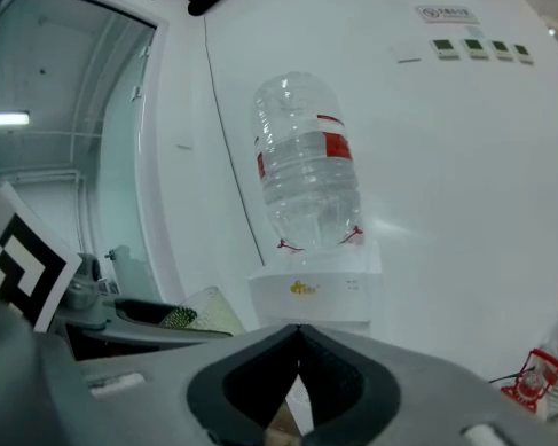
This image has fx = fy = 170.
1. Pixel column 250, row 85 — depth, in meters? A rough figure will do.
0.67 meters
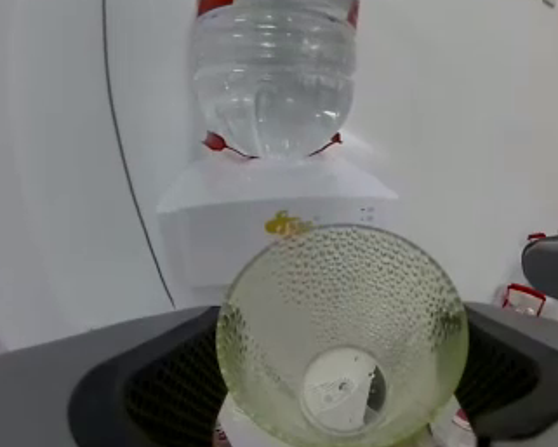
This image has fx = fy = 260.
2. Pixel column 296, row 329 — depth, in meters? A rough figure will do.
0.11 meters
